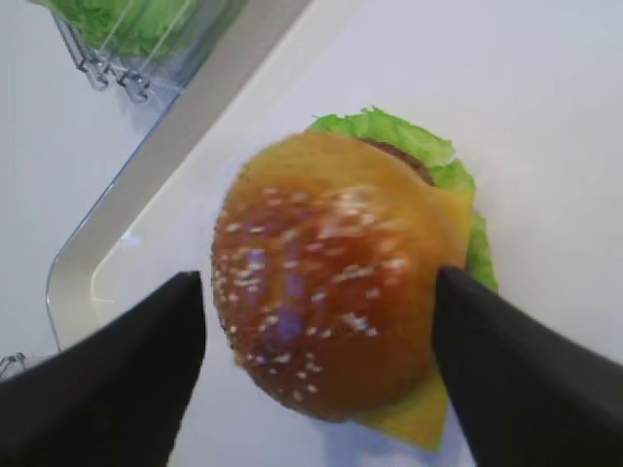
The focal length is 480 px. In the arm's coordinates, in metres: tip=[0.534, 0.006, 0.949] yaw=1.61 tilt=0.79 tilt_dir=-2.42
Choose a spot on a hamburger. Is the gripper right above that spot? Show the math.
Hamburger: pixel (321, 234)
Spot straight below the gripper: (327, 321)
Gap right in the picture ≈ -0.001 m
Gap up in the picture ≈ 0.023 m
Picture right, in the arm's axes = (cos(yaw), sin(yaw)) = (cos(1.61), sin(1.61)) = (-0.039, 0.999)
Picture up, in the arm's axes = (-sin(yaw), cos(yaw)) = (-0.999, -0.039)
Move = gap right × picture right + gap up × picture up = -0.001 × (-0.039, 0.999) + 0.023 × (-0.999, -0.039) = (-0.023, -0.002) m
Goal = tip + move = (0.534, 0.006) + (-0.023, -0.002) = (0.511, 0.004) m
Distance to move = √((-0.023)² + (-0.002)²) = 0.023 m
Lined up (within 0.02 m)? 0.023 ≥ 0.02, so no
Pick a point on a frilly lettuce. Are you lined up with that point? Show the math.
Frilly lettuce: pixel (389, 131)
Spot straight below the gripper: (327, 321)
Gap right in the picture ≈ -0.001 m
Gap up in the picture ≈ 0.070 m
Picture right, in the arm's axes = (cos(yaw), sin(yaw)) = (cos(1.61), sin(1.61)) = (-0.039, 0.999)
Picture up, in the arm's axes = (-sin(yaw), cos(yaw)) = (-0.999, -0.039)
Move = gap right × picture right + gap up × picture up = -0.001 × (-0.039, 0.999) + 0.070 × (-0.999, -0.039) = (-0.070, -0.004) m
Goal = tip + move = (0.534, 0.006) + (-0.070, -0.004) = (0.464, 0.002) m
Distance to move = √((-0.070)² + (-0.004)²) = 0.070 m
Lined up (within 0.02 m)? 0.070 ≥ 0.02, so no
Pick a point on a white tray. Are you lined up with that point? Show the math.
White tray: pixel (89, 282)
Spot straight below the gripper: (327, 321)
Gap right in the picture ≈ -0.243 m
Gap up in the picture ≈ 0.025 m
Picture right, in the arm's axes = (cos(yaw), sin(yaw)) = (cos(1.61), sin(1.61)) = (-0.039, 0.999)
Picture up, in the arm's axes = (-sin(yaw), cos(yaw)) = (-0.999, -0.039)
Move = gap right × picture right + gap up × picture up = -0.243 × (-0.039, 0.999) + 0.025 × (-0.999, -0.039) = (-0.015, -0.244) m
Goal = tip + move = (0.534, 0.006) + (-0.015, -0.244) = (0.519, -0.238) m
Distance to move = √((-0.015)² + (-0.244)²) = 0.244 m
Lined up (within 0.02 m)? 0.244 ≥ 0.02, so no
